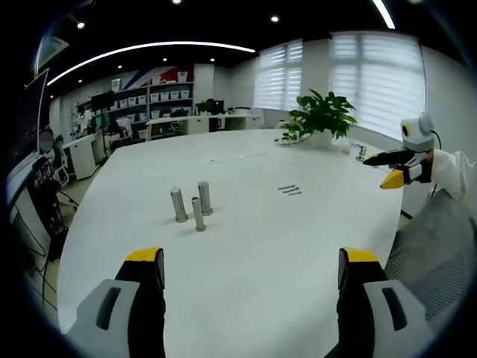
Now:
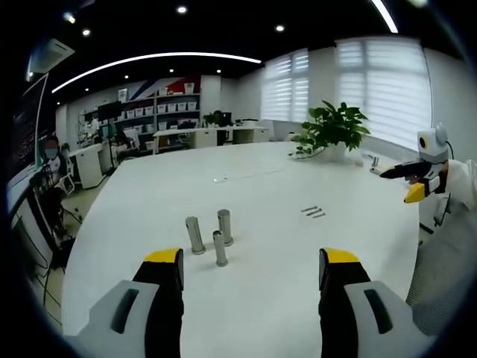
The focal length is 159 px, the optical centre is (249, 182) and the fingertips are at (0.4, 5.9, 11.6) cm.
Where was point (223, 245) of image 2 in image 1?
[202, 212]
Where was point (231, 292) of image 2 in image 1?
[207, 253]
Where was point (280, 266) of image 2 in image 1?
[254, 233]
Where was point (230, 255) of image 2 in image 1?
[209, 222]
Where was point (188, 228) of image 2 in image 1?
[172, 198]
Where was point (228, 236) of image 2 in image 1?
[208, 206]
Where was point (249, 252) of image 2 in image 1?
[226, 220]
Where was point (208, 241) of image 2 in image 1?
[190, 211]
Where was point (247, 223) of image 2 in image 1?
[227, 197]
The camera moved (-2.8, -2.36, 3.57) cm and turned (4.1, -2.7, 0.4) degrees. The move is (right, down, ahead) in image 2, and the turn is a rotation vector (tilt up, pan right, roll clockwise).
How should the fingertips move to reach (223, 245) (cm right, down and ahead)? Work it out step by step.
Match in image 1: (202, 212)
Lens distortion: too large to triangulate
Depth: about 20.7 cm
Right of the camera: about -3.5 cm
Down from the camera: about 8.9 cm
From the fingertips = (right, down, depth) - fingertips = (-3.5, 8.9, 20.7) - (0.4, 5.9, 11.6) = (-3.9, 3.0, 9.1) cm
Between the fingers? no
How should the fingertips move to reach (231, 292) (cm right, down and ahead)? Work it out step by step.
Match in image 1: (207, 253)
Lens distortion: too large to triangulate
Depth: about 17.2 cm
Right of the camera: about -2.3 cm
Down from the camera: about 14.6 cm
From the fingertips = (right, down, depth) - fingertips = (-2.3, 14.6, 17.2) - (0.4, 5.9, 11.6) = (-2.7, 8.7, 5.6) cm
Between the fingers? no
